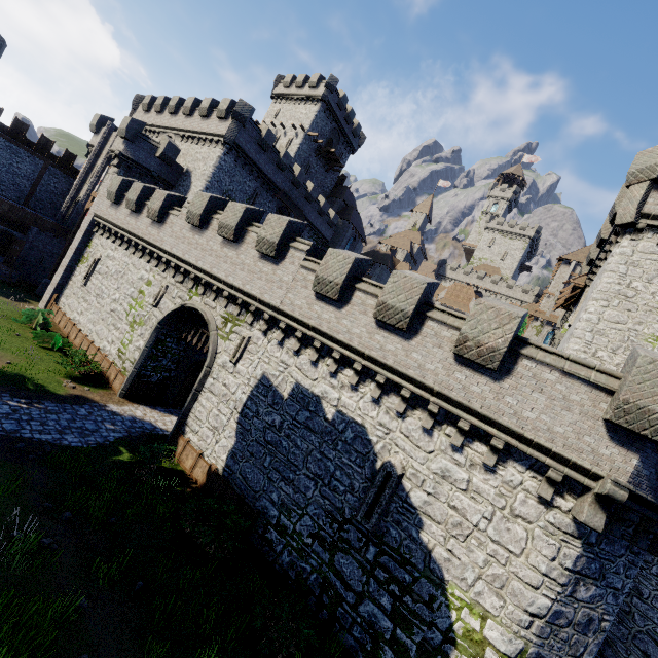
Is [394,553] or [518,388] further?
[394,553]

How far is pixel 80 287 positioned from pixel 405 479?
25444 millimetres

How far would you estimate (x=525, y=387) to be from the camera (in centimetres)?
945

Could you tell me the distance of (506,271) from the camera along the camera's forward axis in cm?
7362

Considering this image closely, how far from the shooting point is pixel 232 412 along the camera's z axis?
1462 centimetres

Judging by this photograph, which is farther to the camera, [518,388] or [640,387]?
[518,388]

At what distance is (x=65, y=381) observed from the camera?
16.9m

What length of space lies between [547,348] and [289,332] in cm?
938

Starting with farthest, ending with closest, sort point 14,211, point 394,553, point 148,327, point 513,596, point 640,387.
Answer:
point 14,211, point 148,327, point 394,553, point 513,596, point 640,387

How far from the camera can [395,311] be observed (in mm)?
11344

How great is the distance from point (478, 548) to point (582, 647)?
3596 millimetres

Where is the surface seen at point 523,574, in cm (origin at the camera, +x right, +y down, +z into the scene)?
(522, 657, 882)

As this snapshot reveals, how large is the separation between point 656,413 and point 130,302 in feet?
78.6

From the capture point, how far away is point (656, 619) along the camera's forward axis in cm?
1097

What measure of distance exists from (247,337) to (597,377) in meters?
12.7

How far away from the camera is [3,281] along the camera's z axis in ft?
86.8

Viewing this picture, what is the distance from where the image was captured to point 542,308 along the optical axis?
45.8 m

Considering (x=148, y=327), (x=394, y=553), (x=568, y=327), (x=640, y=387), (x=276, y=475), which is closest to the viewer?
(x=640, y=387)

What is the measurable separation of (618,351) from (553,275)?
1669 inches

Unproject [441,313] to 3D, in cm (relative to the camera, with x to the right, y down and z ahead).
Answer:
(381, -54, 1113)

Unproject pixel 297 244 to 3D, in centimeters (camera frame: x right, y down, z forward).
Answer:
(-140, -378, 1468)

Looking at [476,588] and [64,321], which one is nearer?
[476,588]

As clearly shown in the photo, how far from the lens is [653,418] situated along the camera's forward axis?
7.68 meters
